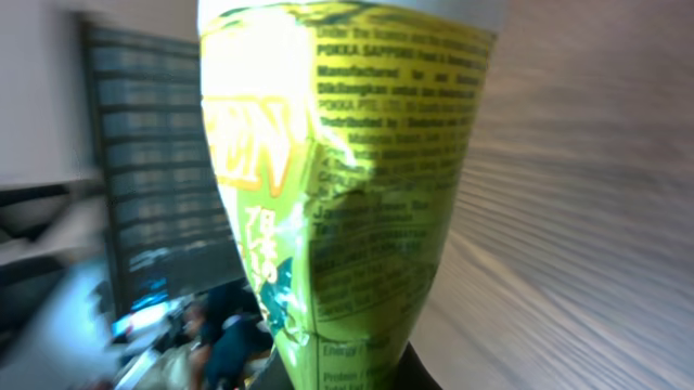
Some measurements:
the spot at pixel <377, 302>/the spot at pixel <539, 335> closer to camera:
the spot at pixel <377, 302>
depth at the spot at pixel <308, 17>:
6cm
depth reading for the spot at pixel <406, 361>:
6cm
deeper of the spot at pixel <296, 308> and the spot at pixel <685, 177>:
the spot at pixel <685, 177>
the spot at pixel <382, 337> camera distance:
7cm
